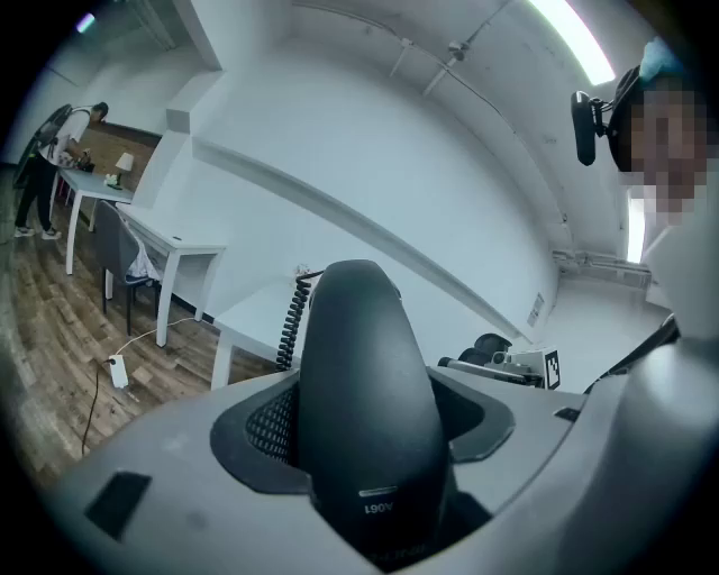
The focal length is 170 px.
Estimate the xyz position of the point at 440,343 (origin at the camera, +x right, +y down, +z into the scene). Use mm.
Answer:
(943, 677, 1831)

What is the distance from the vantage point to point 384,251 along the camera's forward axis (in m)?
1.49

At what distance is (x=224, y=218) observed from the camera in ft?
3.65

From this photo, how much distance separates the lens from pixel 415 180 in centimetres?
128.0

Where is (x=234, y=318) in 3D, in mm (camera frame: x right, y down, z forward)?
(-451, 117, 518)

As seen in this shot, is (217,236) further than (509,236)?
No

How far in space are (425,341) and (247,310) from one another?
1734 millimetres

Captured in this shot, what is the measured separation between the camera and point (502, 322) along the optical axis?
203.8 centimetres

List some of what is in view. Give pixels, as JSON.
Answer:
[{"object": "handset", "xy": [366, 393]}, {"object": "person", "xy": [44, 157]}]

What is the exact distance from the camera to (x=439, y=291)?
5.603ft

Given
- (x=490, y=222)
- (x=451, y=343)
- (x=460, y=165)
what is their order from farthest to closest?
1. (x=451, y=343)
2. (x=490, y=222)
3. (x=460, y=165)

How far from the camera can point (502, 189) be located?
1.52 metres

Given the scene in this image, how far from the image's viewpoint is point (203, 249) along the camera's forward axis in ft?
2.85

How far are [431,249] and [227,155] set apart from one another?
1.97 metres

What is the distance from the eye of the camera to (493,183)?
4.838ft

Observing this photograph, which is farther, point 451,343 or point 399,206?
point 451,343

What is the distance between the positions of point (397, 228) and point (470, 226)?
0.84 metres

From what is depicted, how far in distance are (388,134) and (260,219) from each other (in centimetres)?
128.9
